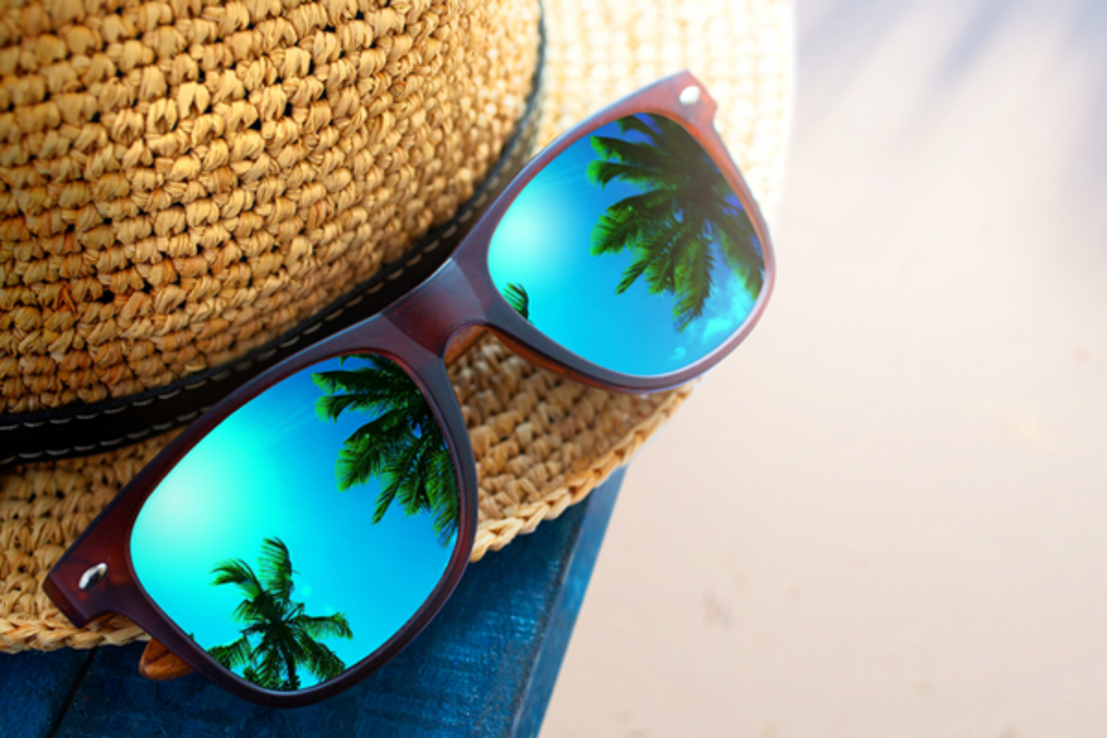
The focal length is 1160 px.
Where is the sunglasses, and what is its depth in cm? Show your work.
Pixel: (382, 410)
Edges: (144, 659), (731, 161)
Span in the image = √((731 − 144)² + (659 − 161)²) = 770 px
True span ≈ 13.3 cm
Distance = focal length × true span / span in the image = 1160 × 13.3 / 770 = 20.0 cm
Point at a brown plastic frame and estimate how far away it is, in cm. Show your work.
Pixel: (427, 360)
Edges: (78, 626), (720, 144)
Span in the image = √((720 − 78)² + (626 − 144)²) = 803 px
True span ≈ 13.9 cm
Distance = focal length × true span / span in the image = 1160 × 13.9 / 803 = 20.1 cm
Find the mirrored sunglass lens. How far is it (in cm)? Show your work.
Pixel: (305, 524)
Edges: (194, 639), (427, 403)
Span in the image = √((427 − 194)² + (639 − 403)²) = 332 px
True span ≈ 5.6 cm
Distance = focal length × true span / span in the image = 1160 × 5.6 / 332 = 19.6 cm
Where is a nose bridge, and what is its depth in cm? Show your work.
Pixel: (438, 309)
Edges: (404, 333), (471, 285)
Span in the image = √((471 − 404)² + (333 − 285)²) = 82 px
True span ≈ 1.4 cm
Distance = focal length × true span / span in the image = 1160 × 1.4 / 82 = 19.8 cm
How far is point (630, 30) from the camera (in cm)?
25.7
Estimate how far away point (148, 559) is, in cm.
18.7
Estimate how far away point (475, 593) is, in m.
0.215
